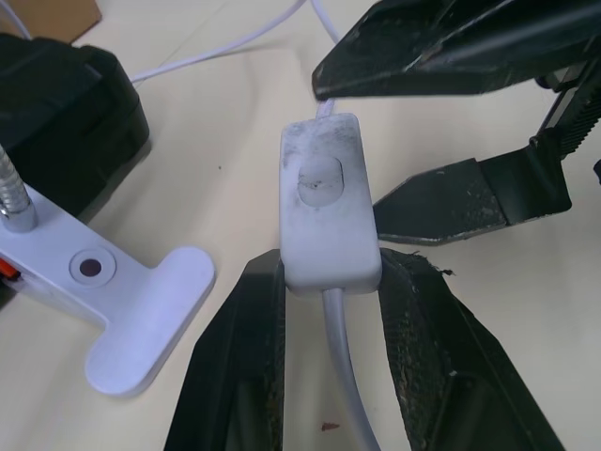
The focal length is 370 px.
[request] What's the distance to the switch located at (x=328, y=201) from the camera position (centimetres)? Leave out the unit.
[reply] 10.0
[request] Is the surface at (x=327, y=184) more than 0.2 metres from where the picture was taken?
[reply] no
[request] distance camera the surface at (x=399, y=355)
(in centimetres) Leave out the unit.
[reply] 7.9
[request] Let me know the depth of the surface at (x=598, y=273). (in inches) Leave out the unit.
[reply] 7.0
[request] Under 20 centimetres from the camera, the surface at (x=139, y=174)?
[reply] no
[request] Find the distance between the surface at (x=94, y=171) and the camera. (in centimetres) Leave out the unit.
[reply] 22.3
